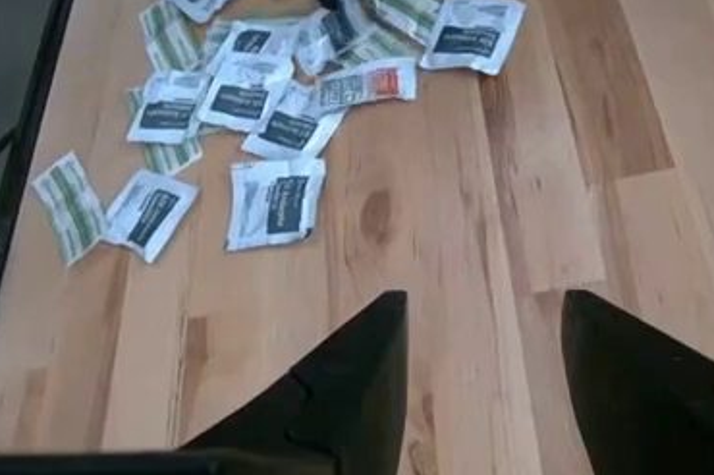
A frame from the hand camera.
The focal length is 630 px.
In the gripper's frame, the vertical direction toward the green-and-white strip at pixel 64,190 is down.
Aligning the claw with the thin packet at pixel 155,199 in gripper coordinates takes 18.1 cm left and 7.5 cm down.
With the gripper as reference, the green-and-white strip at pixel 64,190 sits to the left.
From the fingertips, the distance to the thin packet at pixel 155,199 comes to 32.4 cm.
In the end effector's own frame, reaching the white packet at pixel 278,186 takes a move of 10.0 cm left, 6.1 cm down and 24.3 cm forward.
